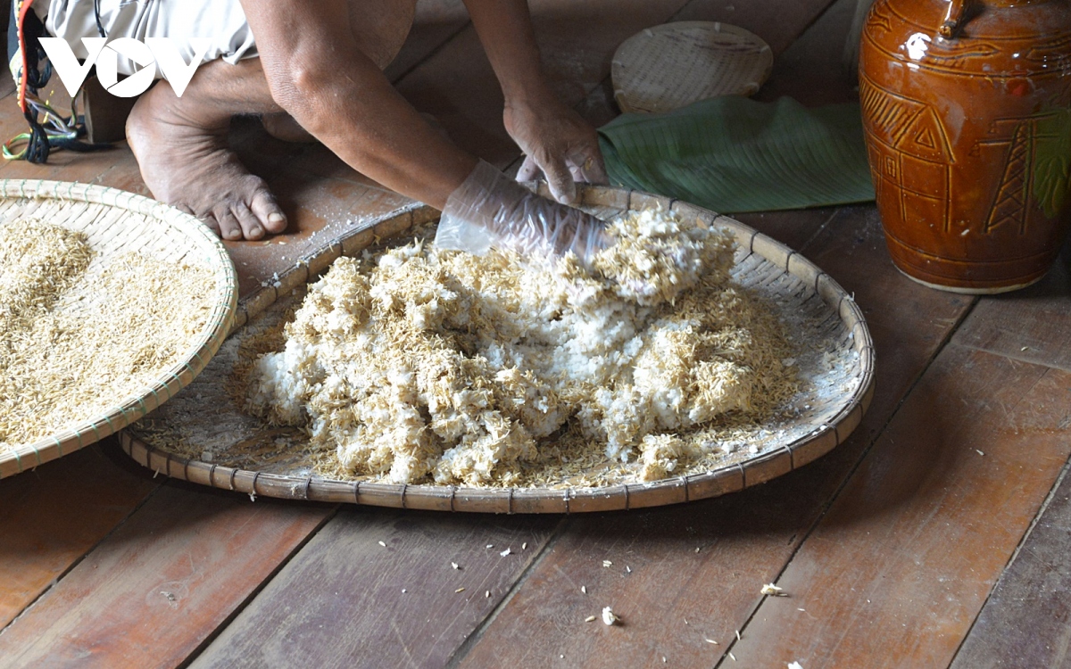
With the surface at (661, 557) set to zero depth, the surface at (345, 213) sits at 2 feet.
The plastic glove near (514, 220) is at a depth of 5 feet.
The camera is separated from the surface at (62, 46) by 6 feet.
